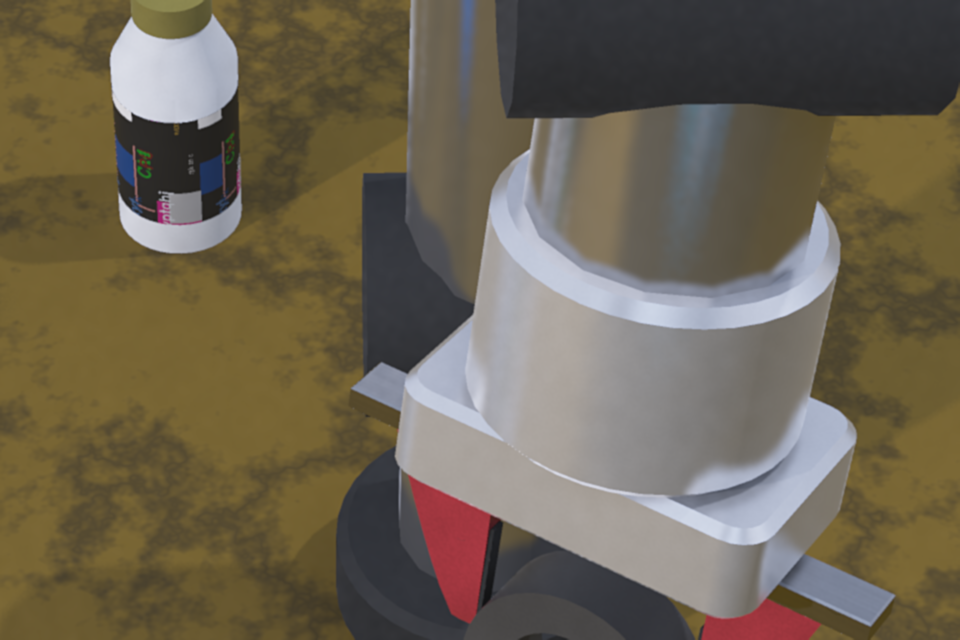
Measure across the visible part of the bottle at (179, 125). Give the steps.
Actual size ≈ 4.7 cm
Edges: (114, 128), (238, 123)
Size in the image = √((238 − 114)² + (128 − 123)²) = 124 px
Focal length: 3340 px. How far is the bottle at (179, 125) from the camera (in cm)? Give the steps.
Depth = focal length × actual size ÷ size in the image = 3340 × 4.7 ÷ 124 = 126.6 cm
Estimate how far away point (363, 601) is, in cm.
113.4
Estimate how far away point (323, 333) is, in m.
1.26
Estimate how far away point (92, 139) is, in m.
1.34
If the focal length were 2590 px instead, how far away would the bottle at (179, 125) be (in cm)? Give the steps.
Depth = focal length × actual size ÷ size in the image = 2590 × 4.7 ÷ 124 = 98.2 cm
